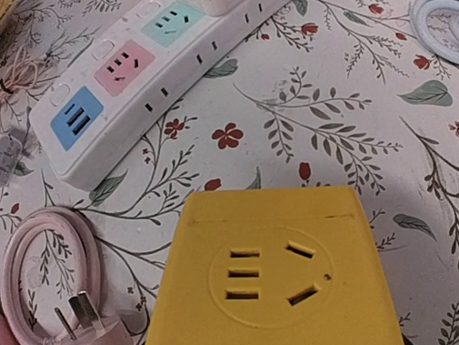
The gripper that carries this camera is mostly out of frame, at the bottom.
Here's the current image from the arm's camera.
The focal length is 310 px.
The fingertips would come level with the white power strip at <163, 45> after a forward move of 12 centimeters.
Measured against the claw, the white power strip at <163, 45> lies left.
